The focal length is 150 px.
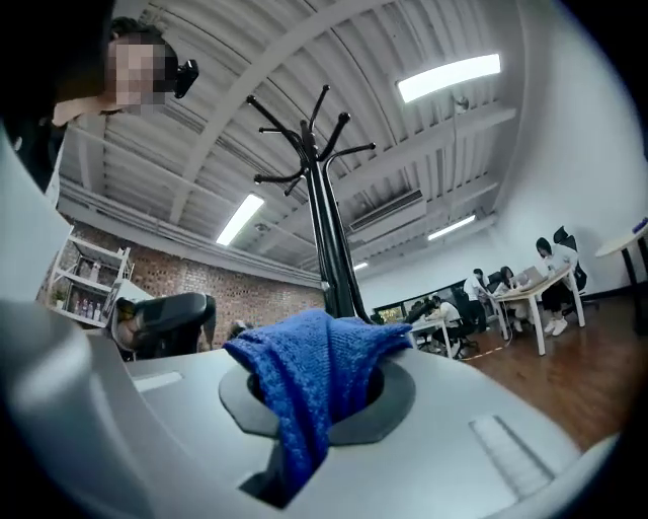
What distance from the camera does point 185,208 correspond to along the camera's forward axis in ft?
6.89

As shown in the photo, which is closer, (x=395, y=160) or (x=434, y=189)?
(x=395, y=160)

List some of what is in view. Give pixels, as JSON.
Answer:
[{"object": "pole", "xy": [329, 234]}, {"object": "cloth", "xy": [309, 378]}]

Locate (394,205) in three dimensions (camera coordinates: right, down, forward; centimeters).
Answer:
(128.5, -91.2, 249.5)

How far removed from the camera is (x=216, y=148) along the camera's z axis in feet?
4.77

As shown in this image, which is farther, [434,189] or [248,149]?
[434,189]

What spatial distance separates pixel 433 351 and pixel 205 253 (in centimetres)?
525.3

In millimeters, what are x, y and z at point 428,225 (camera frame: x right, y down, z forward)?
(2966, -866, 3711)

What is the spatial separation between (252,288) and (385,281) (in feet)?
12.95

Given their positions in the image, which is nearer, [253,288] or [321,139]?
[321,139]

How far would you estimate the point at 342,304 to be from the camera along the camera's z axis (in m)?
0.20

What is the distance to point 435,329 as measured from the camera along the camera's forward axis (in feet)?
8.31

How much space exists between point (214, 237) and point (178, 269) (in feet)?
3.36

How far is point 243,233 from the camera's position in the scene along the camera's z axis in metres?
3.01

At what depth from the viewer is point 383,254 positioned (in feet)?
15.52

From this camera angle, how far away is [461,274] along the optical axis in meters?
3.51

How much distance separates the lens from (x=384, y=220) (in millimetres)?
2773

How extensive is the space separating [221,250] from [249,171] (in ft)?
5.31
